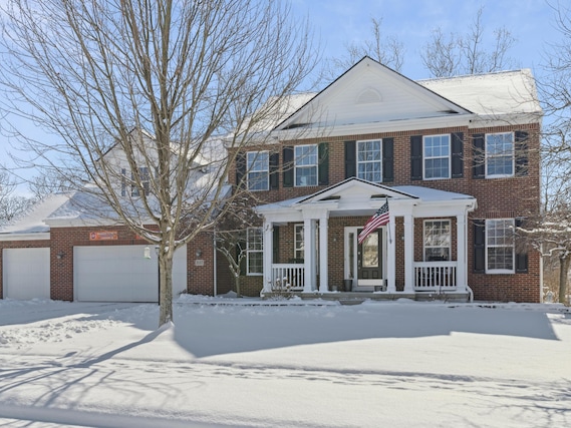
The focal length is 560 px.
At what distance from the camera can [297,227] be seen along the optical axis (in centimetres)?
1869

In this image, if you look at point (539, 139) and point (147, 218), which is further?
point (147, 218)

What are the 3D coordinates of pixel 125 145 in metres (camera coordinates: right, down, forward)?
(-2.91, -1.25, 10.12)

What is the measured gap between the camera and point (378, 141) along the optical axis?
1795cm

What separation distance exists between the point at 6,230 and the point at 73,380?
16.3 metres

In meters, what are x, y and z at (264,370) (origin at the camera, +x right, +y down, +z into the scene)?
(-0.29, 2.14, 7.58)

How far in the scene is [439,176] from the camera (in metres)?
17.4

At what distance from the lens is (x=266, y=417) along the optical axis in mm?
5530

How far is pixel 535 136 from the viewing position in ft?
33.8

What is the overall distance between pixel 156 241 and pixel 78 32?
4.17 meters

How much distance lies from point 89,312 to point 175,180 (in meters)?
6.93

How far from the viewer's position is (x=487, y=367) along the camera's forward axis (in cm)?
755

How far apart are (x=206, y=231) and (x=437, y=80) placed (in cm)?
1154

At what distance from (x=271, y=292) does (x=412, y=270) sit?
440cm

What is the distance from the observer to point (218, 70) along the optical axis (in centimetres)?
1025

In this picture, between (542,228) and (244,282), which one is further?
(244,282)

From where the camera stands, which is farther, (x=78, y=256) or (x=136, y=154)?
(x=78, y=256)

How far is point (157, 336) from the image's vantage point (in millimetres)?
10302

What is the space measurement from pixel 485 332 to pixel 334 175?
345 inches

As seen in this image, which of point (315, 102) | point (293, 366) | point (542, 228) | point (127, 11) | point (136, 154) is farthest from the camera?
point (315, 102)

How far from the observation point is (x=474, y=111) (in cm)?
1715

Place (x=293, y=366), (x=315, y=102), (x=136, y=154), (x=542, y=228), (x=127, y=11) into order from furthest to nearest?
(x=315, y=102)
(x=542, y=228)
(x=136, y=154)
(x=127, y=11)
(x=293, y=366)

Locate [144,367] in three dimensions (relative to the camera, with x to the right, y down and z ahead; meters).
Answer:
(-2.00, 2.17, 7.85)
